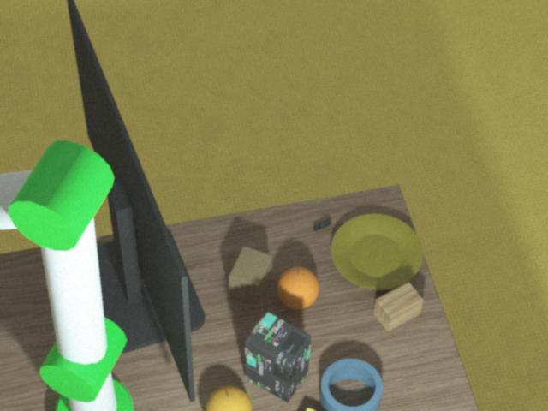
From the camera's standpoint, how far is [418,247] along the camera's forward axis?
2277 millimetres

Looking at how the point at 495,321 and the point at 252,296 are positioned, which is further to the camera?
the point at 495,321

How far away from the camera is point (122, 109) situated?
3.408 m

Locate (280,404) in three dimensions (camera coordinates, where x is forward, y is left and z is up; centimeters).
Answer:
(211.0, -1.0, -32.3)

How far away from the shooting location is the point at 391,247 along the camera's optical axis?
7.518ft

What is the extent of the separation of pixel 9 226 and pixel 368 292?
2.577ft

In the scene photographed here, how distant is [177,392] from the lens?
2.120 metres

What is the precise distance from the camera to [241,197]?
10.645 feet

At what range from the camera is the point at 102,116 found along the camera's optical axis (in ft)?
6.672

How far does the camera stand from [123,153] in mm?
1915

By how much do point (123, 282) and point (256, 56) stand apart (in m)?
1.461

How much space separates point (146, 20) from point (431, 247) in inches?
41.37

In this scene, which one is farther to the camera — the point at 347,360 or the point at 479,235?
the point at 479,235

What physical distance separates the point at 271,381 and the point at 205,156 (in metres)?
1.307

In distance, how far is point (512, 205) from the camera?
324.3 cm

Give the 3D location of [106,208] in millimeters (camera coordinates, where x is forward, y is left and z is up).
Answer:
(3217, 414, -7)

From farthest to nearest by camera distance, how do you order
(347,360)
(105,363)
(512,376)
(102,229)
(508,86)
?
(508,86) → (102,229) → (512,376) → (347,360) → (105,363)

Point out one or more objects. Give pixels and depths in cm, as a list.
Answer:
- box (276,356): 202.0 cm
- block (398,306): 216.7 cm
